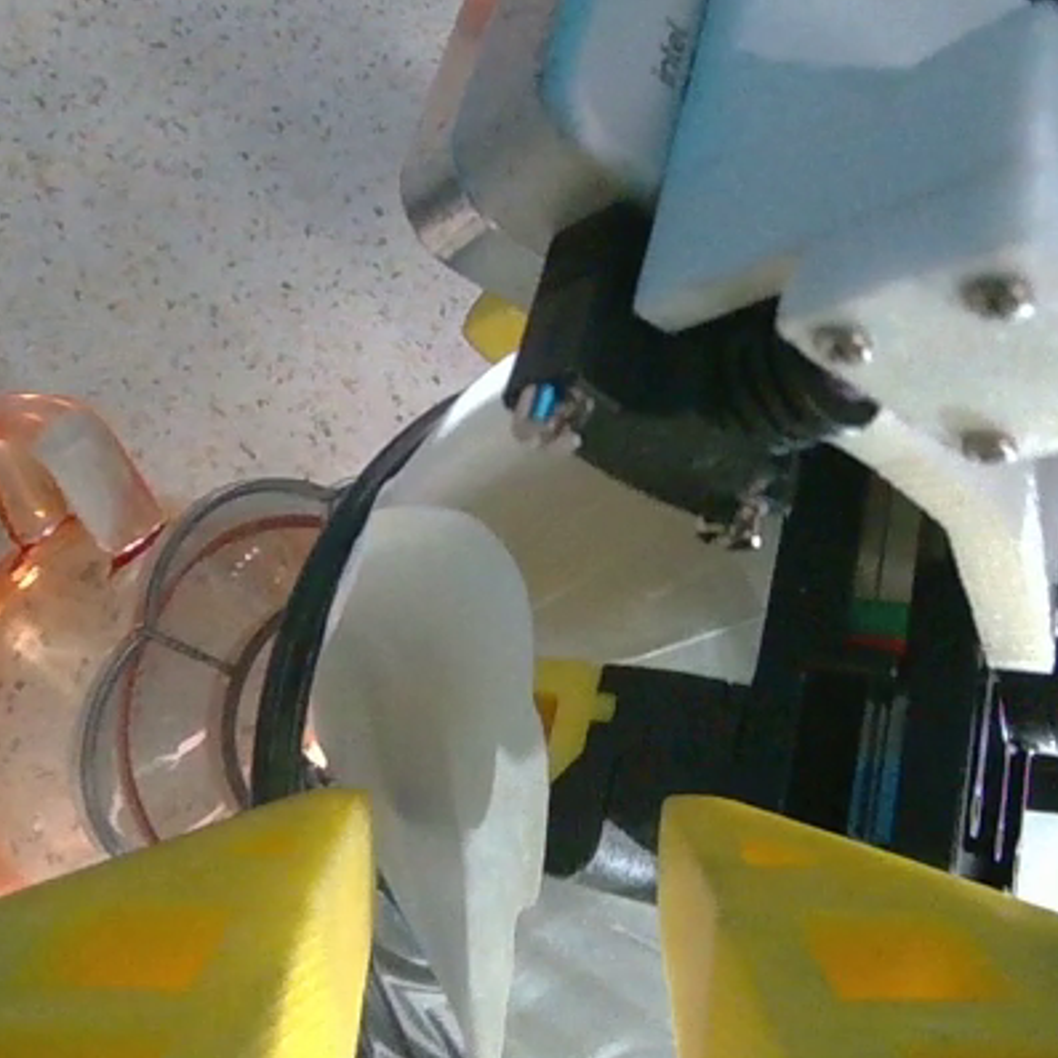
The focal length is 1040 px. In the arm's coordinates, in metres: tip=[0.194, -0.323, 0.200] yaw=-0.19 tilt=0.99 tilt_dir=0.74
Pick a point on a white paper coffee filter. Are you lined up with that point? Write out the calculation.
White paper coffee filter: at (451, 683)
Going straight down, the gripper lands at: (110, 800)
Error right in the picture ≈ -0.001 m
Error up in the picture ≈ 0.015 m
Picture right, in the arm's axes = (cos(yaw), sin(yaw)) = (cos(-0.19), sin(-0.19)) = (0.982, -0.189)
Picture up, in the arm's axes = (-sin(yaw), cos(yaw)) = (0.189, 0.982)
Move = error right × picture right + error up × picture up = -0.001 × (0.982, -0.189) + 0.015 × (0.189, 0.982) = (0.002, 0.015) m
Goal = tip + move = (0.194, -0.323) + (0.002, 0.015) = (0.196, -0.308) m
Length of the move = √(0.002² + 0.015²) = 0.015 m
Lined up (within 0.02 m)? 0.015 < 0.02, so yes
